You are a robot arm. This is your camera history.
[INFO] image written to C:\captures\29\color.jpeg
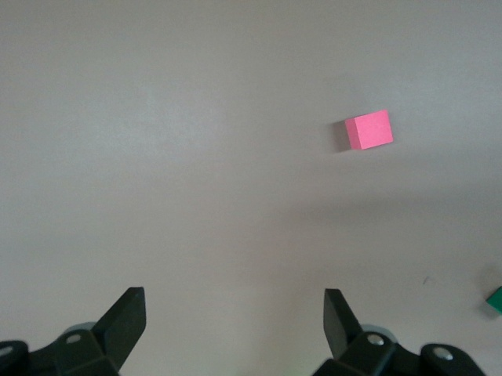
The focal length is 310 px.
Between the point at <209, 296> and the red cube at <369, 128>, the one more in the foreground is the red cube at <369, 128>.
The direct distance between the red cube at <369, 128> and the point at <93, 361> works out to 21 inches.
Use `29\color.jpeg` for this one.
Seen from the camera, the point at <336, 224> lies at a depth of 25 inches.
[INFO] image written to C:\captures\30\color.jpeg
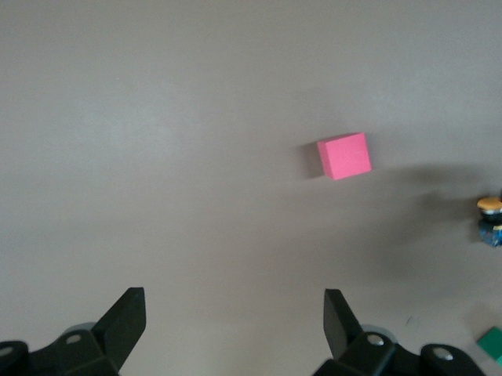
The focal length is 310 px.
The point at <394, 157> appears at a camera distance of 20 inches.
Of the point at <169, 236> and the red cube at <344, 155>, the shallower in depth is the red cube at <344, 155>.
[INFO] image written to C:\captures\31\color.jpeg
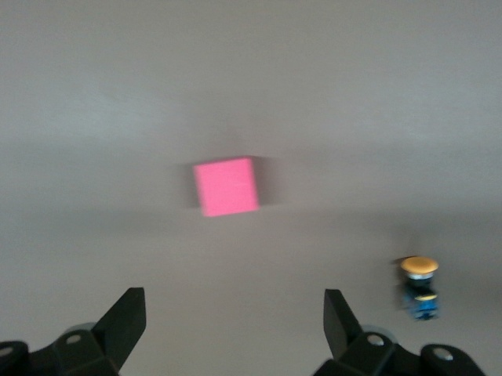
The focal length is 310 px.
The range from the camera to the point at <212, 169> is 13 inches.
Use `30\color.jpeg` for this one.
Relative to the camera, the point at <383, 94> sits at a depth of 19 inches.
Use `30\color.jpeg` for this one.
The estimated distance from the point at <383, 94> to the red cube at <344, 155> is 5 inches.
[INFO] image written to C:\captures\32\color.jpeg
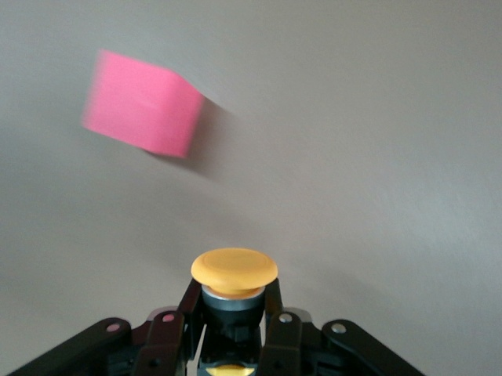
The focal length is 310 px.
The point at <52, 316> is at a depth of 12 inches.
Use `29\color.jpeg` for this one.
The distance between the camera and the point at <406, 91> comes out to 23 inches.
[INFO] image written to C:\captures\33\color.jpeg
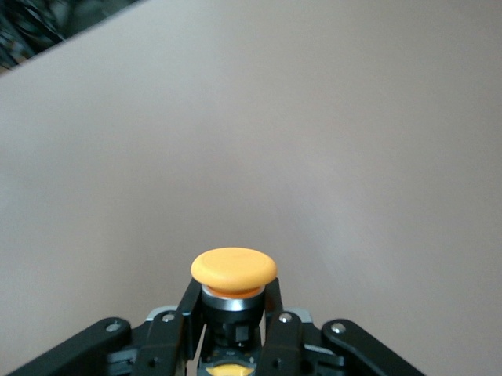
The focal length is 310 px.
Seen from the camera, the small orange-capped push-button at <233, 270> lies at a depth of 5 inches.
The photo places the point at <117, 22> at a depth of 27 inches.
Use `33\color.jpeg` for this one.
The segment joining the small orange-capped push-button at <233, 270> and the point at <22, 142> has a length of 24 inches.
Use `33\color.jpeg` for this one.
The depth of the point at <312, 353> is 4 inches.
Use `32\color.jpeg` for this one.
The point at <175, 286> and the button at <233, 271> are 7 inches apart.
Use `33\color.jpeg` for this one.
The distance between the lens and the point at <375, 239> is 11 inches.
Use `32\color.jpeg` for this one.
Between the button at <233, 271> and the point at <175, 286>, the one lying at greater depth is the point at <175, 286>.
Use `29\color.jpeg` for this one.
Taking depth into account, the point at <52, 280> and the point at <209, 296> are 14 inches apart.
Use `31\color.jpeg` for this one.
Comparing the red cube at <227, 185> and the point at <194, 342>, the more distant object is the point at <194, 342>.
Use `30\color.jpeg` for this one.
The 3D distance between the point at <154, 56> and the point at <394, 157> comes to 17 inches.
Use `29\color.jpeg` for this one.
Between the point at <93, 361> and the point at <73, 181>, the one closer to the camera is the point at <93, 361>.
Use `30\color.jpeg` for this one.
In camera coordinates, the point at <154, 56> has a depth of 19 inches.
